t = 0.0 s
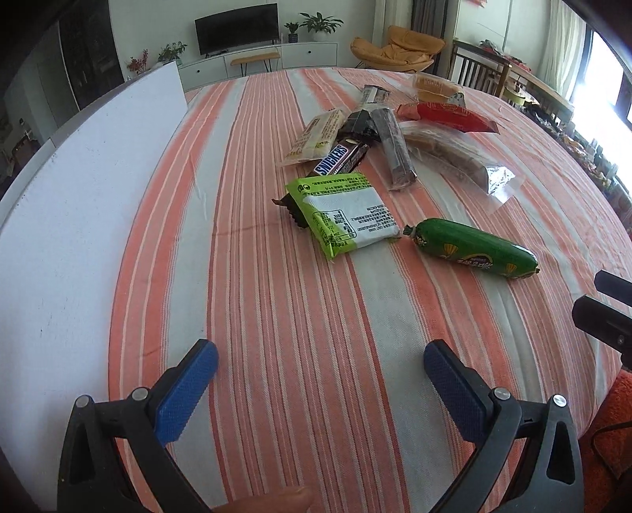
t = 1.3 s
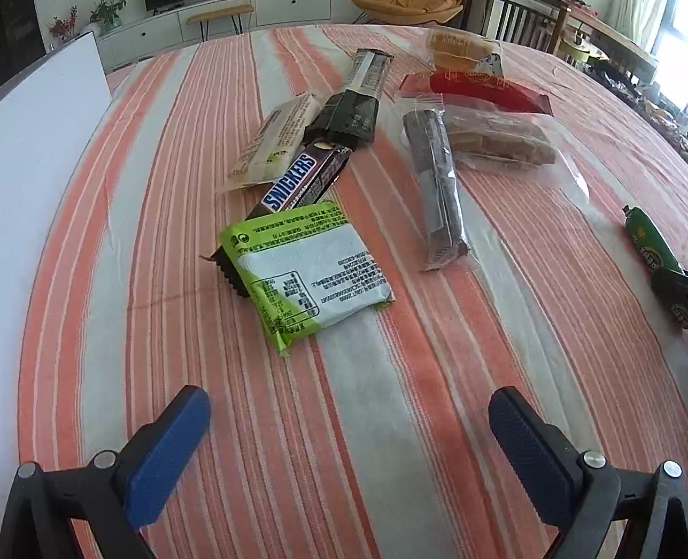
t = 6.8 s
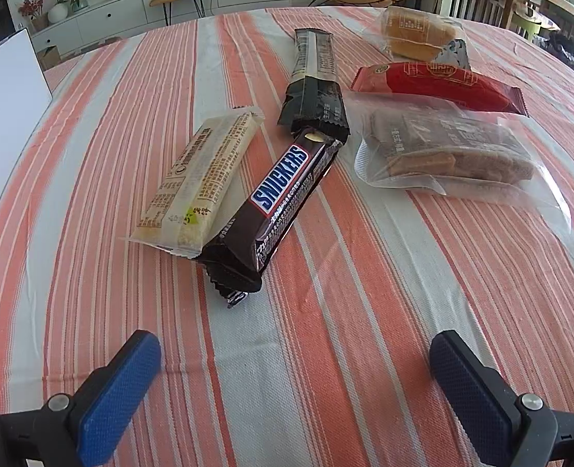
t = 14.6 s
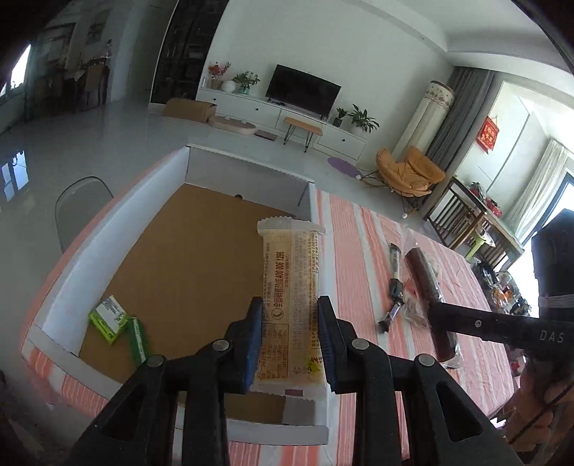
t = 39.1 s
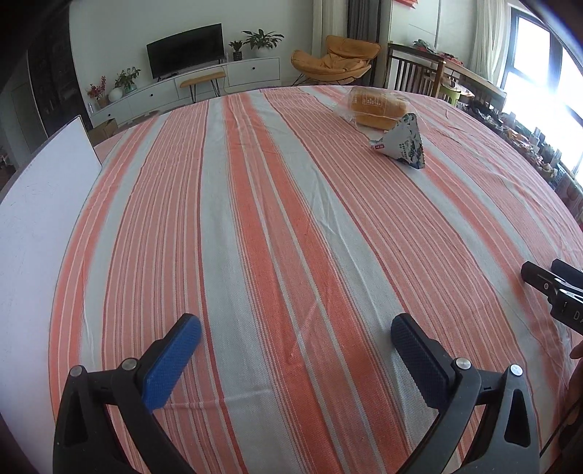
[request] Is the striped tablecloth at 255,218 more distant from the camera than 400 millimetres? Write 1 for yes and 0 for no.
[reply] 0
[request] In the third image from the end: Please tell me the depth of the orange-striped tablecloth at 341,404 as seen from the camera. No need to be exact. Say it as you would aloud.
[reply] ninety-seven millimetres
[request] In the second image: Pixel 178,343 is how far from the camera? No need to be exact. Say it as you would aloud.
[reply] one hundred twenty-one millimetres
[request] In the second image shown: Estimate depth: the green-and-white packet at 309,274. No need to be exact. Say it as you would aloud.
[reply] one hundred twenty-one millimetres
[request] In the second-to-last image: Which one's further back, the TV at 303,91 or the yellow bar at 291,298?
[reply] the TV
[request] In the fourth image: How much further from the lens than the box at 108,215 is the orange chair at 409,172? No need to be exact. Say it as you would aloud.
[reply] one thousand eight hundred ninety-seven millimetres
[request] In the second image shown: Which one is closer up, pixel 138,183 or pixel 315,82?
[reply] pixel 138,183
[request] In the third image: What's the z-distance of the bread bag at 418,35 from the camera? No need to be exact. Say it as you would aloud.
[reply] two hundred thirty-two millimetres
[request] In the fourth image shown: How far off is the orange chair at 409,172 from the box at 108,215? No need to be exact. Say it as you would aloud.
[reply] two thousand six hundred twenty-two millimetres
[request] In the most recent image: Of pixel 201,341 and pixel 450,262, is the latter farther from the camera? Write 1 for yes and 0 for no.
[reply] 1
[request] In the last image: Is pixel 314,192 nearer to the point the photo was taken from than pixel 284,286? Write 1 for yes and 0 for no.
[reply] 0
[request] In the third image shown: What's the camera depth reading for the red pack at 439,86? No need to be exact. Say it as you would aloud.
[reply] one hundred ninety millimetres
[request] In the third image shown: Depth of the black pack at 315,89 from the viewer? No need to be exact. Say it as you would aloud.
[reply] one hundred ninety-six millimetres
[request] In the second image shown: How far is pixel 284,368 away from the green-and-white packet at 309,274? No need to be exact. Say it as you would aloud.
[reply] thirty-six millimetres
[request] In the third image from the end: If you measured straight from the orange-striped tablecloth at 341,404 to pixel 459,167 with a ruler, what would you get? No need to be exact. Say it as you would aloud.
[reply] one hundred twenty-five millimetres
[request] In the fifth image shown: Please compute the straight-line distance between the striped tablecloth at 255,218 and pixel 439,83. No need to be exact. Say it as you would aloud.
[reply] two thousand seventeen millimetres
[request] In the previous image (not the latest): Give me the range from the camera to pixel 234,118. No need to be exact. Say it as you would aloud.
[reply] two thousand four hundred eighty-one millimetres
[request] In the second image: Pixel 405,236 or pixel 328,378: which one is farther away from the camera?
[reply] pixel 405,236
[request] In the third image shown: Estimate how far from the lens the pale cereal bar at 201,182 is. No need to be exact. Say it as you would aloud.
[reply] one hundred thirty-eight millimetres
